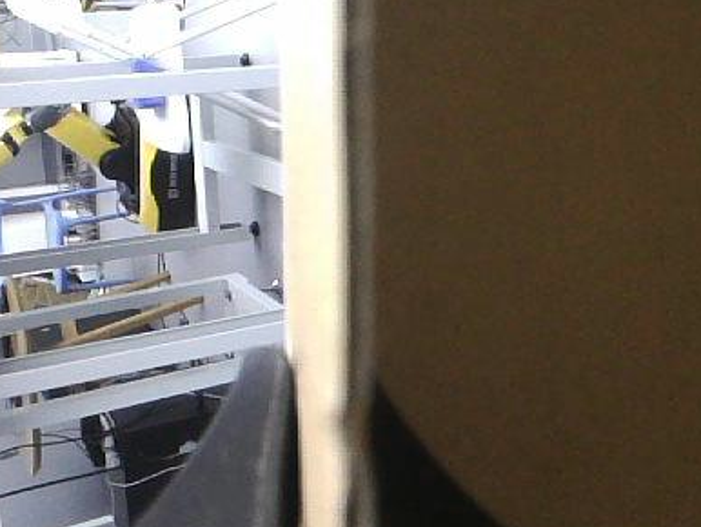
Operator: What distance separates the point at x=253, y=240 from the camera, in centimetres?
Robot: 301 centimetres.
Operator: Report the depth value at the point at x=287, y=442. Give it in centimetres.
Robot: 10 centimetres.
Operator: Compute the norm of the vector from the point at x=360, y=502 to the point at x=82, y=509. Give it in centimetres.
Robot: 277 centimetres.
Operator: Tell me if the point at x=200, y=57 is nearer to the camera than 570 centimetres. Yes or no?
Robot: Yes.
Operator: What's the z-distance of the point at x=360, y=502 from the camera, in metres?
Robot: 0.08 metres.
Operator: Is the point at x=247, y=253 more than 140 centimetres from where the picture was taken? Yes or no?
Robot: Yes.
